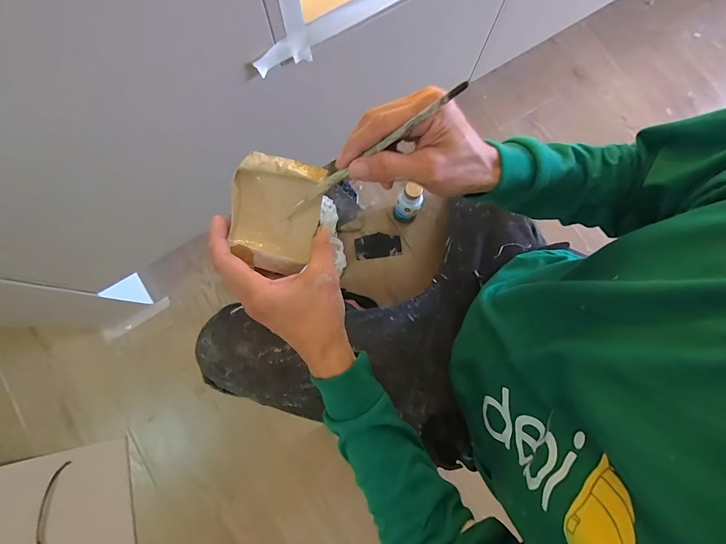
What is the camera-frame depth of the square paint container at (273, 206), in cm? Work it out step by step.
Edge pixels: (283, 157), (260, 271)
Physical size parallel to the image plane ≈ 10.8 cm
Apparent size = sqrt((283 - 260)^2 + (271 - 157)^2) = 116 px
Focal length ≈ 350 px
Distance = focal length * physical size / apparent size = 350 * 10.8 / 116 = 32.6 cm
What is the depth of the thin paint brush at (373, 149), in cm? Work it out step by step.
Edge pixels: (292, 211), (468, 82)
Physical size parallel to the image plane ≈ 17.4 cm
Apparent size = sqrt((468 - 292)^2 + (211 - 82)^2) = 218 px
Distance = focal length * physical size / apparent size = 350 * 17.4 / 218 = 27.9 cm
